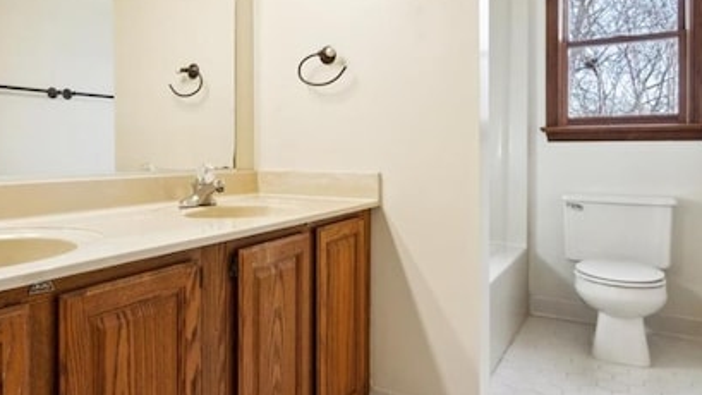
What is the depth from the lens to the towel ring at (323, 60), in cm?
194.3
